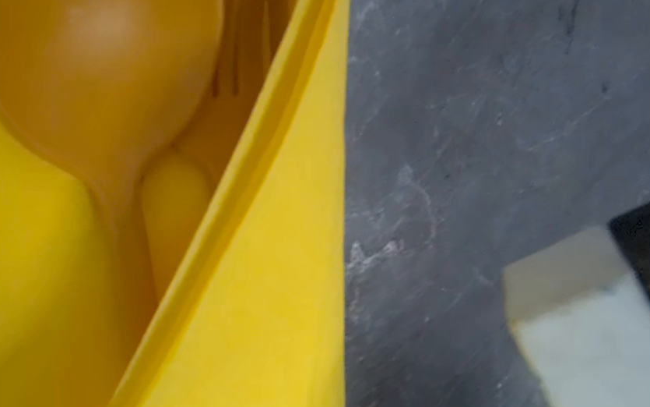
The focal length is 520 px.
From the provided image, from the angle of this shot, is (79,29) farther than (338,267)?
No

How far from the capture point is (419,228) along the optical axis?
165 millimetres

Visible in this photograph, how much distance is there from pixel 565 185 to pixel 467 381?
76mm

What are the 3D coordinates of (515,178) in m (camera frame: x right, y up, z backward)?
(0.060, 0.006, -0.195)

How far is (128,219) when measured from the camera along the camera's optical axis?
0.315ft

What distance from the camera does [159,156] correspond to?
0.097 m

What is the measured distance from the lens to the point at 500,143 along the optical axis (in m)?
0.186

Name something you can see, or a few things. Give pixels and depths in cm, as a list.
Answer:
- orange spoon (100,16): 8.3 cm

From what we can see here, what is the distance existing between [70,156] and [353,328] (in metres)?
0.093

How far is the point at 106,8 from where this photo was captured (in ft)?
0.272

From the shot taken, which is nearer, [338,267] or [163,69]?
[163,69]

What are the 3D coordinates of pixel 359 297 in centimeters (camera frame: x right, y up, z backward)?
(0.9, -2.5, -15.2)

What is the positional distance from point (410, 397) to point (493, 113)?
3.41 inches

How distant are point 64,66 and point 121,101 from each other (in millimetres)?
11

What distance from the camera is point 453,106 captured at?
0.166 meters

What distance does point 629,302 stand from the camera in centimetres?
9.6

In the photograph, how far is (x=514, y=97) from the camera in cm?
18.6
